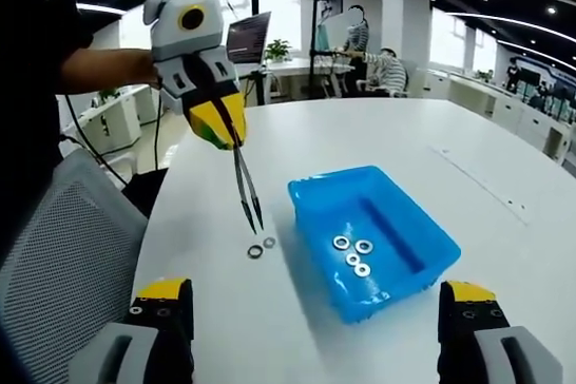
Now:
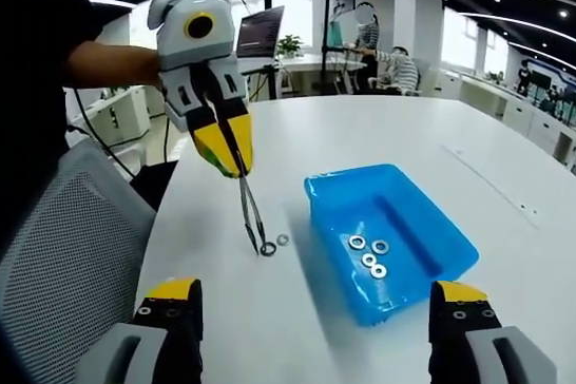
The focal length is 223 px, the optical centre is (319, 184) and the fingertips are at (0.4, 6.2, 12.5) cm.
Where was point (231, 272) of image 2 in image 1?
[220, 274]
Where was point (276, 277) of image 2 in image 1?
[263, 278]
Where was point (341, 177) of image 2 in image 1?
[324, 180]
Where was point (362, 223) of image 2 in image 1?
[346, 224]
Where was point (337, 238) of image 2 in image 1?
[321, 240]
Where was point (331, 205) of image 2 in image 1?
[315, 207]
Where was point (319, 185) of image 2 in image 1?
[302, 188]
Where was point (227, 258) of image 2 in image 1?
[216, 260]
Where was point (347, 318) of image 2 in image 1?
[332, 315]
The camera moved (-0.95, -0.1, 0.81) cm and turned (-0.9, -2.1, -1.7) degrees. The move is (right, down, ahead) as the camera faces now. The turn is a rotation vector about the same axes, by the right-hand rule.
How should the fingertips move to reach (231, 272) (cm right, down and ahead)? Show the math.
Same point in image 1: (220, 274)
Lens distortion: too large to triangulate
Depth ≈ 20.3 cm
Right of the camera ≈ -9.0 cm
Down from the camera ≈ 9.1 cm
Offset = (right, down, depth) - fingertips = (-9.0, 9.1, 20.3) - (0.4, 6.2, 12.5) = (-9.4, 2.9, 7.8) cm
Between the fingers? no
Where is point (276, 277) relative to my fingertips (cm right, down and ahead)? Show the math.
Same point in image 1: (263, 278)
Lens distortion: small
Corrected for the turn = (263, 278) rotated by (0.9, 2.1, 1.7) degrees = (269, 272)
Shift in x = 269 - 276 = -7 px, too small to triangulate
Depth ≈ 20.2 cm
Right of the camera ≈ -4.1 cm
Down from the camera ≈ 9.2 cm
Offset = (right, down, depth) - fingertips = (-4.1, 9.2, 20.2) - (0.4, 6.2, 12.5) = (-4.5, 3.0, 7.7) cm
Between the fingers? no
